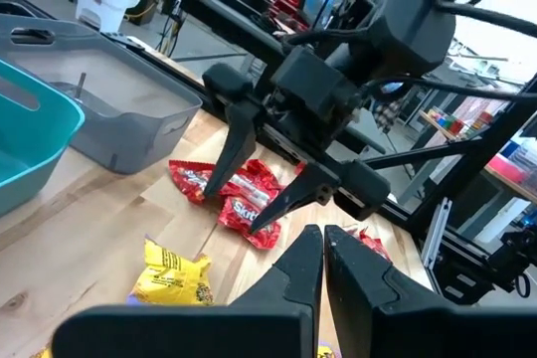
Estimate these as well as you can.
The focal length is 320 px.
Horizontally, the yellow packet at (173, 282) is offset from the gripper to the left.
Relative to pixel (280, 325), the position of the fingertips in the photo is higher.
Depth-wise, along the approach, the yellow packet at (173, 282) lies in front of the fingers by 11 cm.
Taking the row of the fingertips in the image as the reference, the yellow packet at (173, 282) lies below it.
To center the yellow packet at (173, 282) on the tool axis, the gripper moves 10 cm left and 10 cm down.
